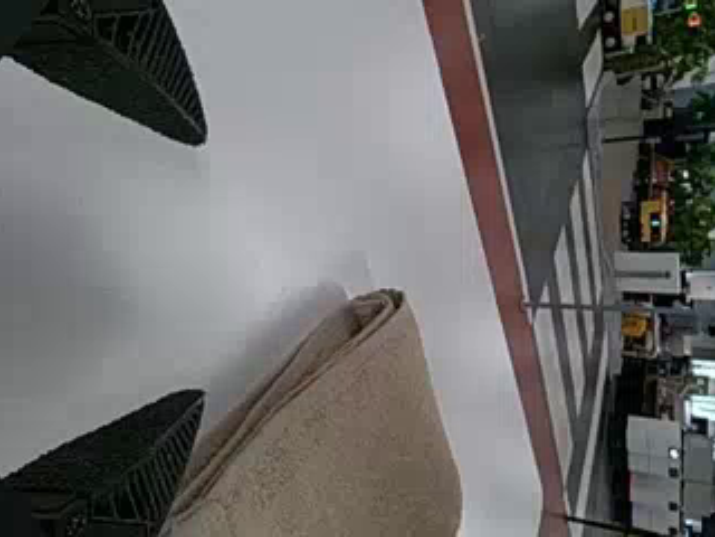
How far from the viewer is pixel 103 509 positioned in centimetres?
13.1

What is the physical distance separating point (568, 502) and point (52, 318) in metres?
5.65

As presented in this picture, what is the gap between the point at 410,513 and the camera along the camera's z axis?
33.1 cm

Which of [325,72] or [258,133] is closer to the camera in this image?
[258,133]

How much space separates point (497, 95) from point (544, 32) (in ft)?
5.05

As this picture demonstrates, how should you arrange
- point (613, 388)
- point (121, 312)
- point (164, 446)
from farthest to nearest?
point (613, 388) → point (121, 312) → point (164, 446)

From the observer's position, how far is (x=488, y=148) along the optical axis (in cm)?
294.4

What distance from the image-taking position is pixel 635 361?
26.269ft

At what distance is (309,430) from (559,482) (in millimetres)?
5085

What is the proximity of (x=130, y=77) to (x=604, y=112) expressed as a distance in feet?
24.75

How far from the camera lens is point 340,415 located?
11.09 inches

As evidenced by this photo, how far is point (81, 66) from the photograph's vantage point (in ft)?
0.45

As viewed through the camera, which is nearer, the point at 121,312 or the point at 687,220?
the point at 121,312

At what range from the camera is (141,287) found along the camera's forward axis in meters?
0.21

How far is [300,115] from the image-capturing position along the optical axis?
11.45 inches

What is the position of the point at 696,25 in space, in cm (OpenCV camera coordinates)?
(524.7, -376.7, 698.8)

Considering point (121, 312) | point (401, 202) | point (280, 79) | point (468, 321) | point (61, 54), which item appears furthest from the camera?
point (468, 321)

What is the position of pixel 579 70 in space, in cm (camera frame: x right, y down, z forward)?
(256.0, -227.8, 532.6)

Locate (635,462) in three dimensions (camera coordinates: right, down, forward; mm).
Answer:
(4369, 3039, 7204)

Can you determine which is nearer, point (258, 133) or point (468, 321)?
point (258, 133)

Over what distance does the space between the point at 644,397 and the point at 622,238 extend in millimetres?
2747

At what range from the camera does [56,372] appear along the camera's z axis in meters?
0.18

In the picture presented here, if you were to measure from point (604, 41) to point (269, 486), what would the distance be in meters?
8.43
